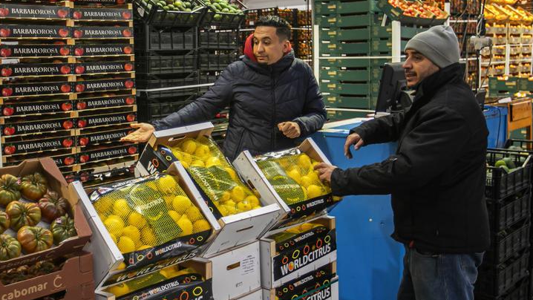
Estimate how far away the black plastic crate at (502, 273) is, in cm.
404.3
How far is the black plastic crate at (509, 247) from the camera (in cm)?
410.2
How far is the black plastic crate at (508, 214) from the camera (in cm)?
405.9
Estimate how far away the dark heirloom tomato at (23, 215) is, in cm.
227.7
